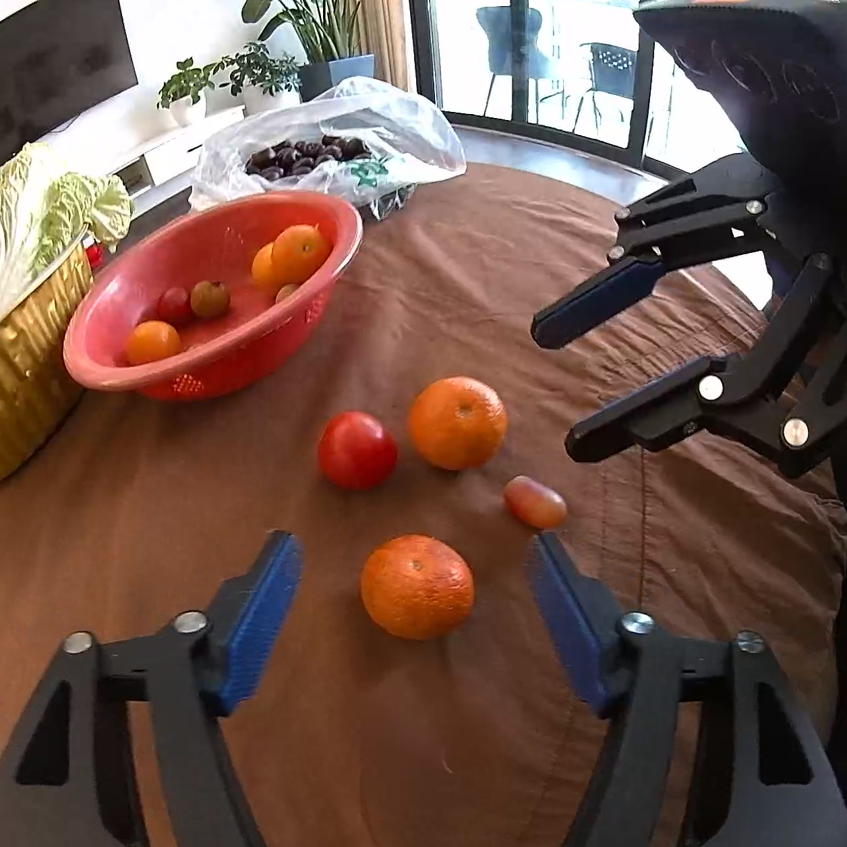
Pushing the red plastic bowl at (232,351) from its left side in the image, would it travel toward the edge or the middle of the photo?
Answer: the middle
After mirroring the image top-to-bottom, is the red plastic bowl at (232,351) on the right or left side?
Answer: left
